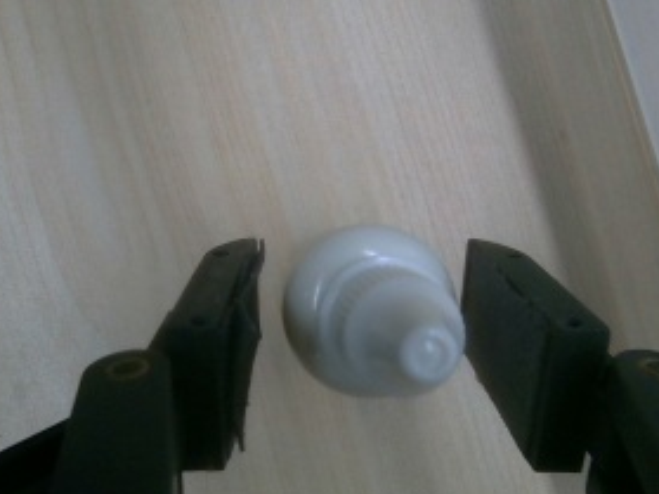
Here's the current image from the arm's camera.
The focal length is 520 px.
**From the camera, how far is the point at 454,29? Tell me briefly.**
14.0 centimeters or so.

**Looking at this photo, what's the depth of the point at 379,133? Tell me briefly.**
13.9 centimeters from the camera.

**whats closer to the camera the point at 615,17 or the point at 539,395
Tell me briefly.**
Should be the point at 539,395.

**What's the depth to the point at 50,93? Tell me briefly.**
Estimated at 13.1 centimeters.

**Depth estimate for the point at 157,232, please. Answer in a sentence.**
Its depth is about 13.5 centimeters.

**What distance separates the point at 395,485 from the camera? Tell me briefly.**
About 14.5 centimeters from the camera.

